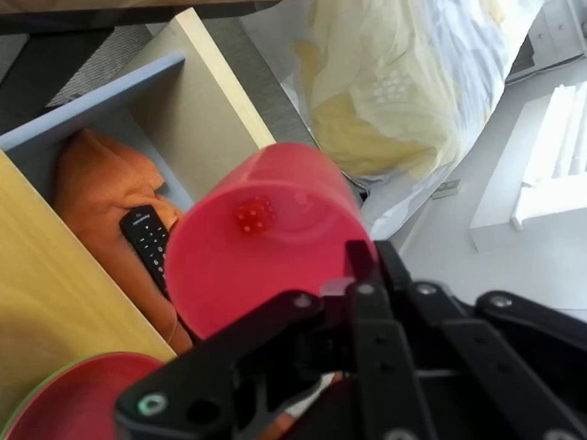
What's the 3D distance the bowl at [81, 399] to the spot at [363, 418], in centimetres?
The distance is about 27.6 cm.
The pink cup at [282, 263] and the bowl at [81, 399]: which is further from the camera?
the bowl
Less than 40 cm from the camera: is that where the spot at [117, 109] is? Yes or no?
no
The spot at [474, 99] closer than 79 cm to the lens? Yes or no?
no
